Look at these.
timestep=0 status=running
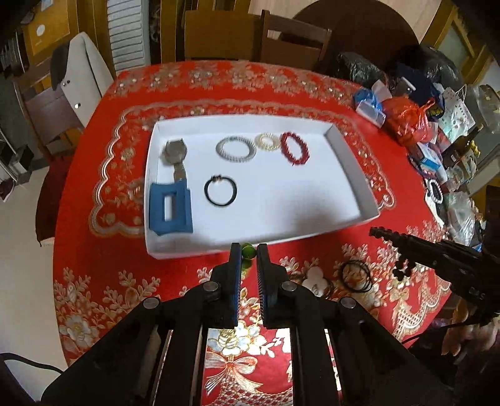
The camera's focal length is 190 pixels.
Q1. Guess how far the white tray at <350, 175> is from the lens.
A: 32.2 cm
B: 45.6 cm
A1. A

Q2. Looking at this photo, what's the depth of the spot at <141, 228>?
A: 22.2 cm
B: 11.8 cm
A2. A

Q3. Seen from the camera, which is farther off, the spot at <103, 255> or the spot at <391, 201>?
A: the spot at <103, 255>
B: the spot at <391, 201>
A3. B

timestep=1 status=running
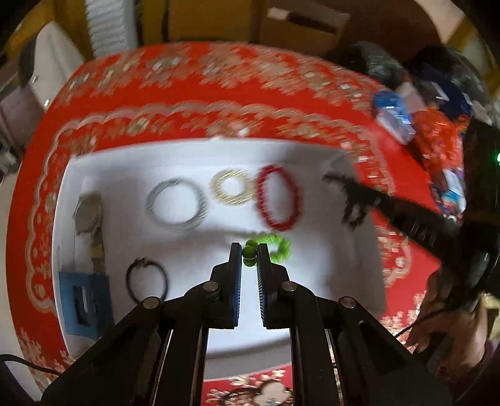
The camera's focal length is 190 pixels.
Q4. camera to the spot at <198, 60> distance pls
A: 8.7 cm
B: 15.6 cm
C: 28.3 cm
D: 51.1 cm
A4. C

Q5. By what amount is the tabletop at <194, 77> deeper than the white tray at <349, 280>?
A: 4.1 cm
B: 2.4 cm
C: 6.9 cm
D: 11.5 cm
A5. C

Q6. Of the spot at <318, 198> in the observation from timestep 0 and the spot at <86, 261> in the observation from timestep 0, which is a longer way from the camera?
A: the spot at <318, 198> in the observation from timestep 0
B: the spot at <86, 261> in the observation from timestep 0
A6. A

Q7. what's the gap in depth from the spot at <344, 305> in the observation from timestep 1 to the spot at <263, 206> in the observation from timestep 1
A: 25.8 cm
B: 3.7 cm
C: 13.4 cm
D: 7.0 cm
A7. C

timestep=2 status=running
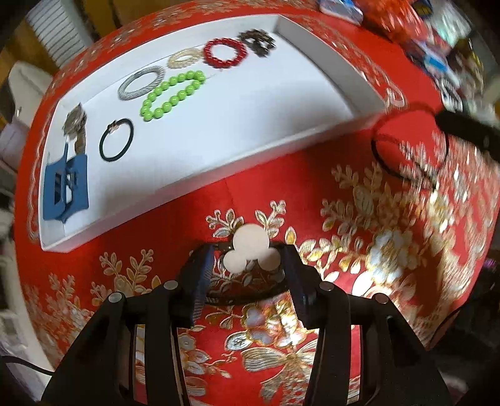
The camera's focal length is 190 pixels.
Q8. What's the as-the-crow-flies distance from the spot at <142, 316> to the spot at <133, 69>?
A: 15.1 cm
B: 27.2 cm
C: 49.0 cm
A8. B

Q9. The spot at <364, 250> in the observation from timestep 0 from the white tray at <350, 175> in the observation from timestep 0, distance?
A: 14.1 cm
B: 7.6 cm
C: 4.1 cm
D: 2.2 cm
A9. A

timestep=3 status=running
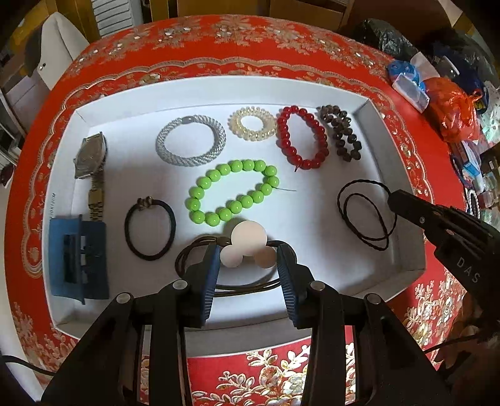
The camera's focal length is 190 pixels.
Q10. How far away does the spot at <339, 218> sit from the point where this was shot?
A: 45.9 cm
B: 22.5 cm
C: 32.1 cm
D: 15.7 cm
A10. D

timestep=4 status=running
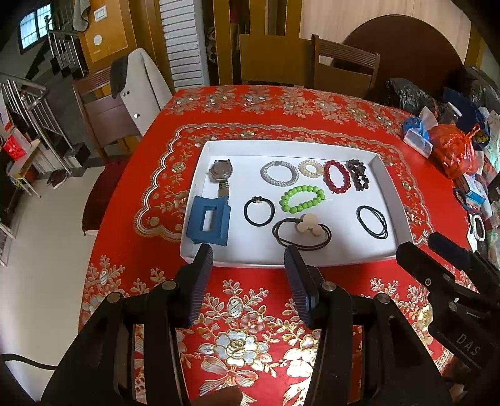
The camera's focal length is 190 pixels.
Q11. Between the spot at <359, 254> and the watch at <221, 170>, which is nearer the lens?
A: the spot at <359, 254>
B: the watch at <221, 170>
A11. A

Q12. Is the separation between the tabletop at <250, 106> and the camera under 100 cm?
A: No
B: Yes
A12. B

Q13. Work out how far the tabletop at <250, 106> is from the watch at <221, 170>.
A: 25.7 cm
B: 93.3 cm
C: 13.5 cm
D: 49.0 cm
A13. A

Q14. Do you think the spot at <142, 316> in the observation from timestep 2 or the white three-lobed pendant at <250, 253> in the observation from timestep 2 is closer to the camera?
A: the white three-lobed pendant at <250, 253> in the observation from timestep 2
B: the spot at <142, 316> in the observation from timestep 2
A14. B

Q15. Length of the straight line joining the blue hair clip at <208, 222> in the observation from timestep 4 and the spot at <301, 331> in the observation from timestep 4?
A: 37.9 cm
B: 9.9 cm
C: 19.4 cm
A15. C

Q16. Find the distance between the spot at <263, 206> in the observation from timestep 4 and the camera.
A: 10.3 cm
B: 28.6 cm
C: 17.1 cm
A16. B

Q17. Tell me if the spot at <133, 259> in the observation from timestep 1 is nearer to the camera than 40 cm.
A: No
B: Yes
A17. B

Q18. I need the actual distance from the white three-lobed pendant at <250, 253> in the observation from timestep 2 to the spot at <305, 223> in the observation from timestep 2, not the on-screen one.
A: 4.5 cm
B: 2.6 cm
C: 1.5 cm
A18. A

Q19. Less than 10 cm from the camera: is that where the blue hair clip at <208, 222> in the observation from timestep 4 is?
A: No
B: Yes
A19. A

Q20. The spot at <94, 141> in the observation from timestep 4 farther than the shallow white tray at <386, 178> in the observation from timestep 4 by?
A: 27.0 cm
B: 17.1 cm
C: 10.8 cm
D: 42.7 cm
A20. D

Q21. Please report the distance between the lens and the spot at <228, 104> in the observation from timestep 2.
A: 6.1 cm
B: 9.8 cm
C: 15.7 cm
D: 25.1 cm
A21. C

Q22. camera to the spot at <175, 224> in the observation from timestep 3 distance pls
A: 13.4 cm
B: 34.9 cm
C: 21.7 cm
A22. A

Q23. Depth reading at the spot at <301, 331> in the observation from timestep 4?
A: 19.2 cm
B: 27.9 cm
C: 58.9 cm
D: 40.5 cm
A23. A

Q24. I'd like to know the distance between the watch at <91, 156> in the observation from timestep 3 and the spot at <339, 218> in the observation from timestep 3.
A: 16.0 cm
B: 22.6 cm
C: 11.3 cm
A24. B

